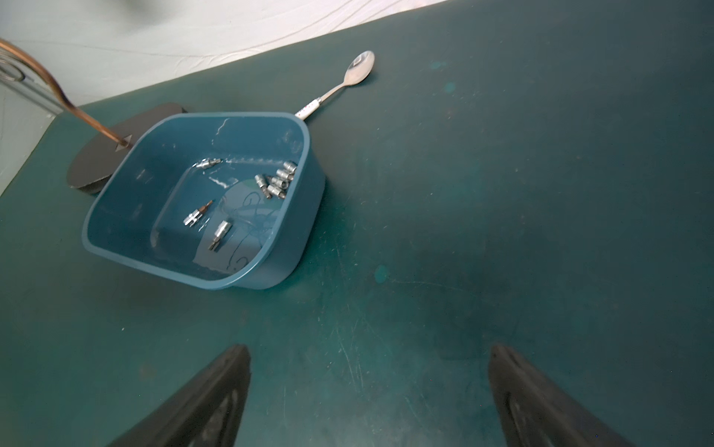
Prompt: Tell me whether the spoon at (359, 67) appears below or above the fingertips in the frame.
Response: The spoon at (359, 67) appears above the fingertips in the frame.

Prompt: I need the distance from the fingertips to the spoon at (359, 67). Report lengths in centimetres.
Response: That's about 34.7 cm.

